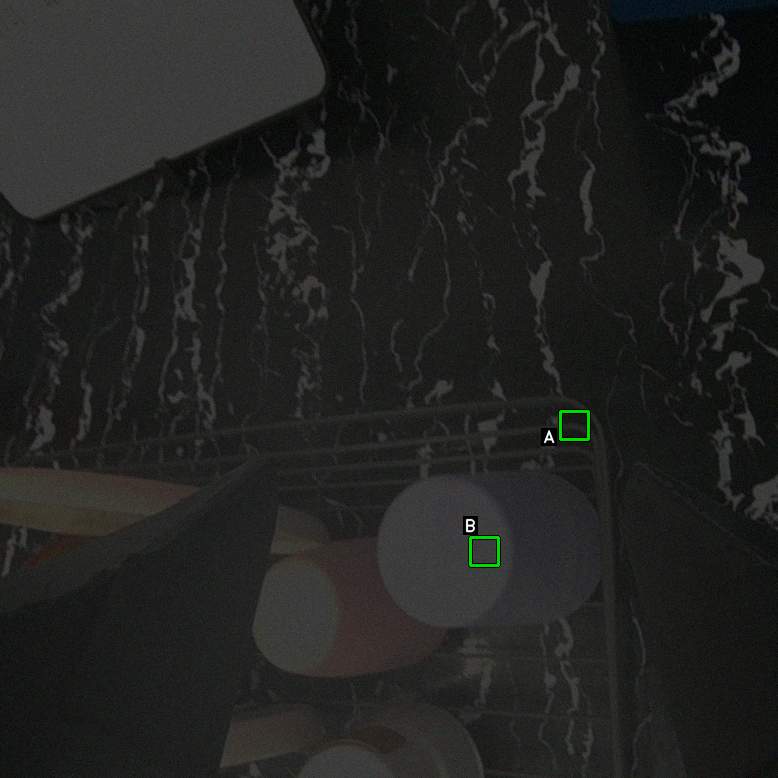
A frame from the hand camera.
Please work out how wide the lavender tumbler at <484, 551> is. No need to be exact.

I'd put it at 61 mm.

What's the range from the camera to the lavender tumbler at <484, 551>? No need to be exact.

Roughly 247 mm from the viewpoint.

